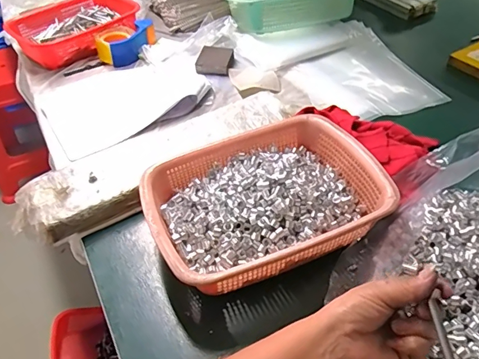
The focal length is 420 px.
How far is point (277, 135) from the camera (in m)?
0.53
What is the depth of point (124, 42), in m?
0.94
